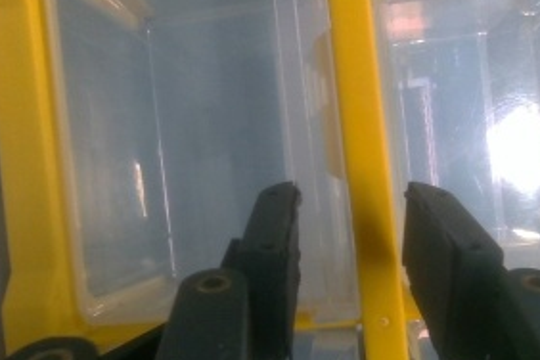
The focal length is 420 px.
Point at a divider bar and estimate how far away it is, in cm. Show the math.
Pixel: (360, 175)
Edges: (349, 187), (391, 183)
Apparent size = sqrt((391 - 349)**2 + (187 - 183)**2) = 42 px
Actual size ~ 1.2 cm
Depth = focal length * actual size / apparent size = 420 * 1.2 / 42 = 12.0 cm
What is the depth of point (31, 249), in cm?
12.0
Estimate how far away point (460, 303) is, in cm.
7.3
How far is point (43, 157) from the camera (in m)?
0.120
